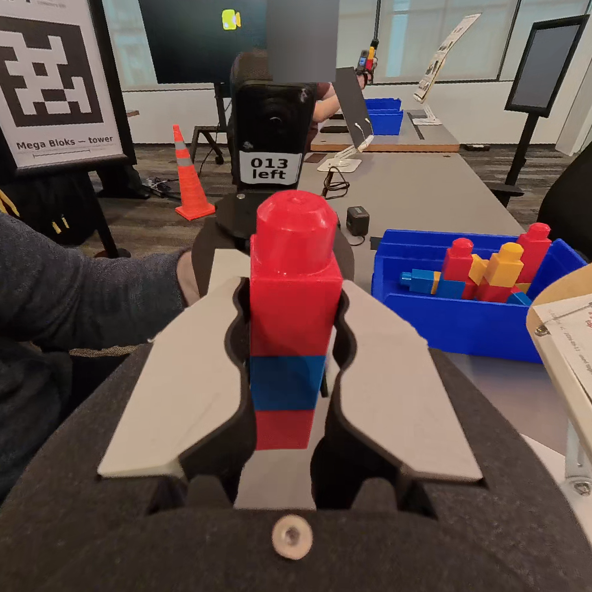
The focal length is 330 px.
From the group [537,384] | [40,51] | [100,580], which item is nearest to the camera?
[100,580]

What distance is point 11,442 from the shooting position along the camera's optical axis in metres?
0.320

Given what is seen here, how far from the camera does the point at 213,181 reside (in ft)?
12.279

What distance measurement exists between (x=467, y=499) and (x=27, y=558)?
0.072 meters

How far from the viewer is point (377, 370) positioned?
83 mm

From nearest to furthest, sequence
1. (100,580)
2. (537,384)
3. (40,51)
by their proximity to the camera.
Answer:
(100,580) → (537,384) → (40,51)

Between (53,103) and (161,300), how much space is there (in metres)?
0.527

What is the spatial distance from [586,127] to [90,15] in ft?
17.694

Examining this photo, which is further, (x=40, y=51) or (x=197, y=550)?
(x=40, y=51)

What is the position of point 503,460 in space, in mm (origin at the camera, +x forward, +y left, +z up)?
(63, -41, -32)

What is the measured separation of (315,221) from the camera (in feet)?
0.330

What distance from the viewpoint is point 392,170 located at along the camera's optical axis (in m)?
1.459

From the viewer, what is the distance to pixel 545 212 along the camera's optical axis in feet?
4.249

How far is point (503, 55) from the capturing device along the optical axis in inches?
162.44

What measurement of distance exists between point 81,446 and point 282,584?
0.047 m

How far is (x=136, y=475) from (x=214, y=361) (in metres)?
0.032

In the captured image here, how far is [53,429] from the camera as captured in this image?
0.387m

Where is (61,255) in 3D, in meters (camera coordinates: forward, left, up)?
(0.379, 0.274, 0.047)

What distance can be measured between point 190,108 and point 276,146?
18.141 feet

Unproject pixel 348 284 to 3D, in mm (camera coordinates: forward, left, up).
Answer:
(122, -19, 4)

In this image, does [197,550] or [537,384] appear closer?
[197,550]

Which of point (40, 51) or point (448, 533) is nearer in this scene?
point (448, 533)

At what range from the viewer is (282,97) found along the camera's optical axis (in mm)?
172
